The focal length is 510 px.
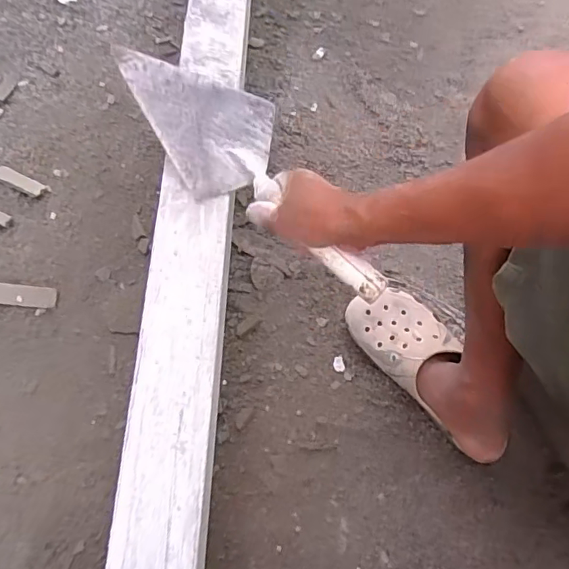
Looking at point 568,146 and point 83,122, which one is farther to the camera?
point 83,122

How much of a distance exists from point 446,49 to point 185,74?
614 mm

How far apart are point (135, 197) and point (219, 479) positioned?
46.4 centimetres

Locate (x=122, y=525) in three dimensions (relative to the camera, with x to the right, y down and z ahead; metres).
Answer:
(-0.140, 0.213, 0.474)

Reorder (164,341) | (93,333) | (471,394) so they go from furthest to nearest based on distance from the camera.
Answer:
1. (93,333)
2. (471,394)
3. (164,341)

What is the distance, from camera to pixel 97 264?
81.8cm

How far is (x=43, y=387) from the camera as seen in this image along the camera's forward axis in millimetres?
756

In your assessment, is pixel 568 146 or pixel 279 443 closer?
pixel 568 146

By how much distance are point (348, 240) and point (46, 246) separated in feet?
1.791

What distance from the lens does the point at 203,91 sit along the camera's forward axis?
557 mm

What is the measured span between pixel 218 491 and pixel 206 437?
0.224 m

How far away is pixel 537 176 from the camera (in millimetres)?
332

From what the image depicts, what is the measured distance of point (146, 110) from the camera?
1.863ft

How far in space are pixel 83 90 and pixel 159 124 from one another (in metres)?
0.499

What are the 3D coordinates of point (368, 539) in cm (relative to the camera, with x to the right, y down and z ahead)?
(11.1, 33.0, 65.7)

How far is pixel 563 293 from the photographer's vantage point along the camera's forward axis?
1.380 ft

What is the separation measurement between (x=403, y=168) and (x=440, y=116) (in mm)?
134

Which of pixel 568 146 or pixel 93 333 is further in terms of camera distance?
pixel 93 333

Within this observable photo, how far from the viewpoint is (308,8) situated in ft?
3.378

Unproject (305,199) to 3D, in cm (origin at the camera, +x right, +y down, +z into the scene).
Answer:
(2.2, -7.9, 47.9)

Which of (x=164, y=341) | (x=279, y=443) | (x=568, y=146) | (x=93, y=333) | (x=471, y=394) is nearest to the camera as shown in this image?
(x=568, y=146)

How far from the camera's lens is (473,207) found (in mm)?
366

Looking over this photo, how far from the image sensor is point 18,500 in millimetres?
702
